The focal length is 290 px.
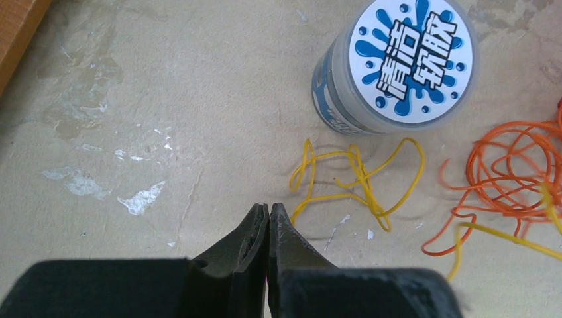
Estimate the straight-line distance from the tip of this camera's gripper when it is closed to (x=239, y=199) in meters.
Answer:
0.048

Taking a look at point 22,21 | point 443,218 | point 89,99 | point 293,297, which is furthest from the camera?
point 443,218

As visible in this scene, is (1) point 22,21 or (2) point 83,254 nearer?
(1) point 22,21

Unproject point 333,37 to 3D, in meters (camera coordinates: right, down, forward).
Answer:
(0.032, -0.084, 0.191)

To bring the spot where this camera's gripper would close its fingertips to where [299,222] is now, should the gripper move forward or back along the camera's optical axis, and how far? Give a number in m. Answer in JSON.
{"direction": "forward", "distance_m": 0.047}

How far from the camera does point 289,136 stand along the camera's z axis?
19.1 cm

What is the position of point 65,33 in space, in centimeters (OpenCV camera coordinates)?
(-13.5, -7.9, 17.3)

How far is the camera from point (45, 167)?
17.6cm

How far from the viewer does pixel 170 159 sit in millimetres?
184

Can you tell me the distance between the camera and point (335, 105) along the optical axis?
0.149 meters

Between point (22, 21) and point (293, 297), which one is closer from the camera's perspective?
point (293, 297)

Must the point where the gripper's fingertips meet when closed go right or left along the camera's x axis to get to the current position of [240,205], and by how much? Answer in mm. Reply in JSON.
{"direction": "left", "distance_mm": 22}

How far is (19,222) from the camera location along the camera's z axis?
17.6 centimetres

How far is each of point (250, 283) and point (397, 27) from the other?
0.120m

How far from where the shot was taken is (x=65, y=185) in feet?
0.585

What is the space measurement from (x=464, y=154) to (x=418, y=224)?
0.061 m

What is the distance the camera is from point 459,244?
0.208 metres

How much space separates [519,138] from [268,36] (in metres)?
0.197

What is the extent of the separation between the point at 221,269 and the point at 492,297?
239 millimetres

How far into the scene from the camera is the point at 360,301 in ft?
0.099

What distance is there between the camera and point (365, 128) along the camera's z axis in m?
0.147

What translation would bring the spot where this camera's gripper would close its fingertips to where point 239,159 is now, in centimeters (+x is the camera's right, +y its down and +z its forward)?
(-2.2, -2.6, 4.1)

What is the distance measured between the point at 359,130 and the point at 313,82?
47 millimetres

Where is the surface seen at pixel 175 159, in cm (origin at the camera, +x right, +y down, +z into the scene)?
(-7.1, -0.2, 18.4)

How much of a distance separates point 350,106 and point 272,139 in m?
0.069

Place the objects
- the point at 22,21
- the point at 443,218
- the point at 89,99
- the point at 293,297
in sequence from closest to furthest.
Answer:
the point at 293,297, the point at 22,21, the point at 89,99, the point at 443,218

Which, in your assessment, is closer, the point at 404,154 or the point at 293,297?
the point at 293,297
